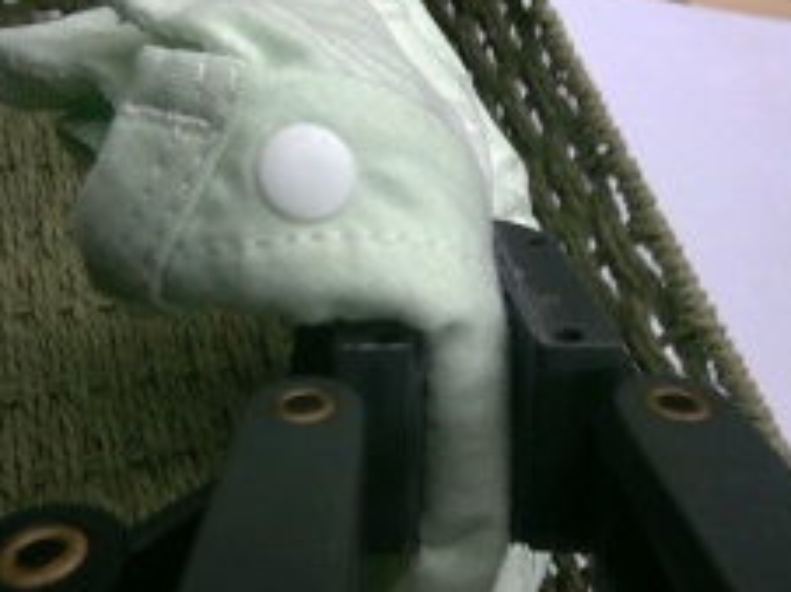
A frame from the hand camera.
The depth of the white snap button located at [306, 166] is 8 cm.
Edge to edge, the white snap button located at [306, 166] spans 1 cm.
